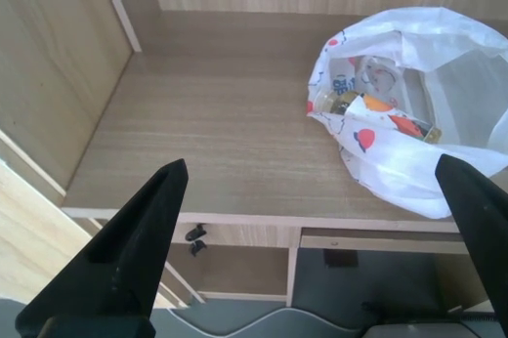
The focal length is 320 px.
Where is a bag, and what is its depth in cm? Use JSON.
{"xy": [428, 98], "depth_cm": 50.9}
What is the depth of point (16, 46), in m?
0.34
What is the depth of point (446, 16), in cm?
44.7
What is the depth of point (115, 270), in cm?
7.8
